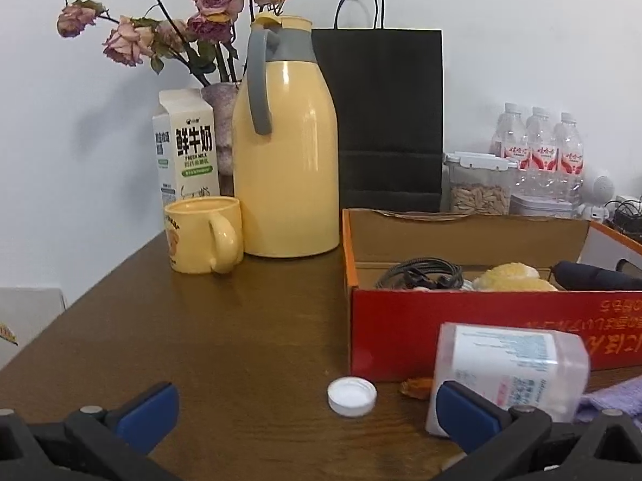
The depth of the tub seen at (507, 373) is 182 mm.
The depth of the yellow mug seen at (203, 235) is 454 mm.
The depth of the milk carton seen at (186, 151) is 549 mm.
The depth of the yellow jug seen at (284, 161) is 473 mm.
